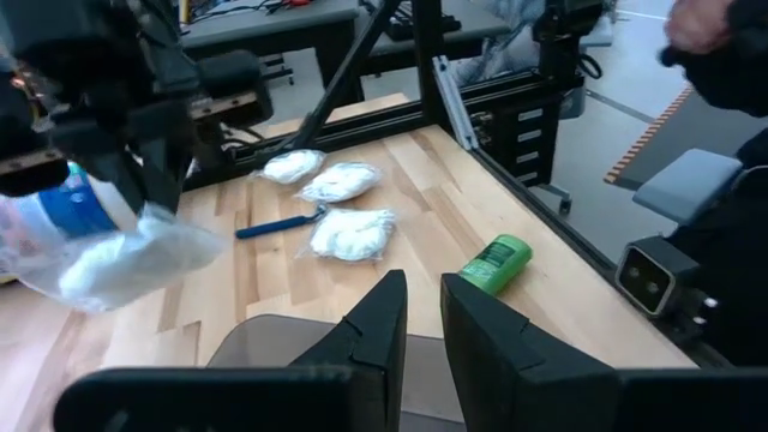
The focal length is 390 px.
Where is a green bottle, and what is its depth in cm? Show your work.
Pixel: (497, 263)
Endpoints: (484, 250), (512, 278)
Size in pixels = sqrt((512 - 484)^2 + (278 - 250)^2) = 40 px
Actual size: about 3.5 cm
Distance from the camera = focal length * actual size / size in pixels = 390 * 3.5 / 40 = 34.1 cm
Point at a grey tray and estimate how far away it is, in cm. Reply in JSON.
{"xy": [270, 341], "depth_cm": 26.2}
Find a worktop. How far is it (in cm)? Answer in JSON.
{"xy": [419, 204], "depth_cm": 47.3}
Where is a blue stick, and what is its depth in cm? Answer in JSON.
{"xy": [279, 225], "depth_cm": 47.2}
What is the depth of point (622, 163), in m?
1.908
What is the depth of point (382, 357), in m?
0.062
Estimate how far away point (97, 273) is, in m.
0.224
